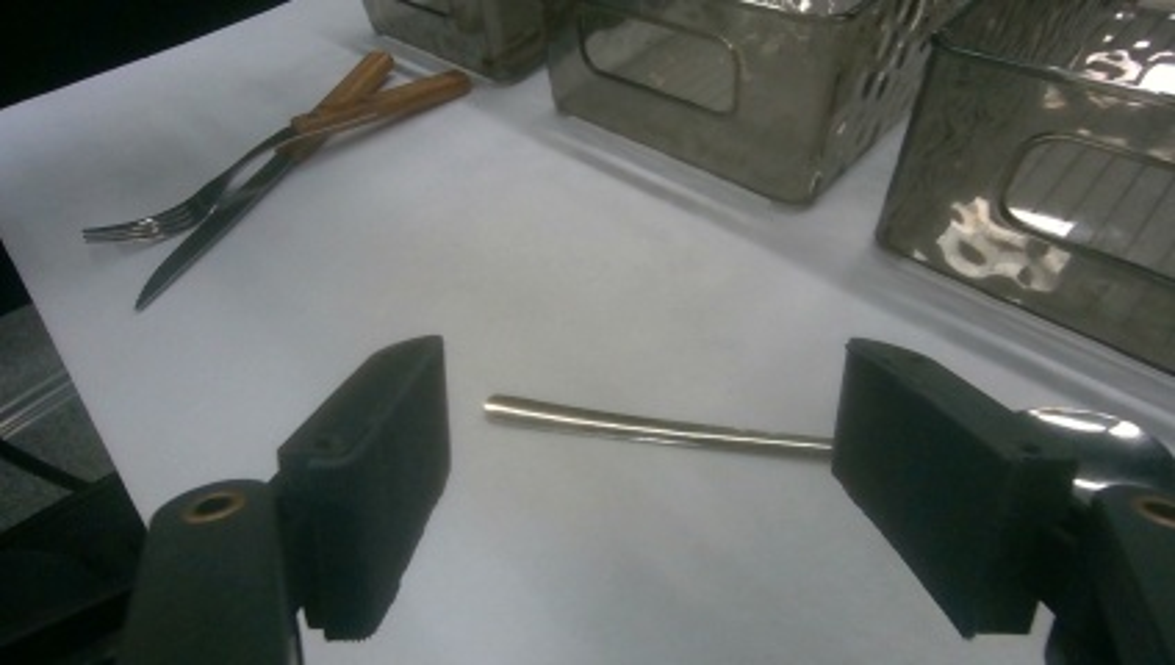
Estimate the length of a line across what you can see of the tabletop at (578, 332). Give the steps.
Physical span ≈ 38.0 cm
Edge pixels: (54, 332), (1071, 332)
Span in the image = 1071 - 54 = 1017 px
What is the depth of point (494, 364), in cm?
21.1
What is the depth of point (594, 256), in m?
0.242
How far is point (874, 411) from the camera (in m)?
0.090
